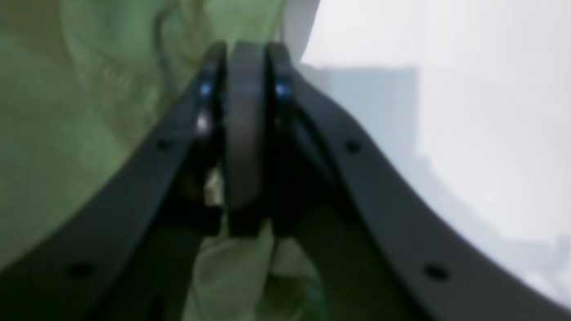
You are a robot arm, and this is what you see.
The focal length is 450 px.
**So which is further, pixel (558, 142) or pixel (391, 193)? Reply in plain English.**
Looks like pixel (558, 142).

**So which is further, pixel (561, 171) or pixel (349, 225)? Reply in plain English.**
Looks like pixel (561, 171).

**Give me the depth of pixel (404, 61). (Unit: cm) Reply in plain English.**
17.4 cm from the camera.

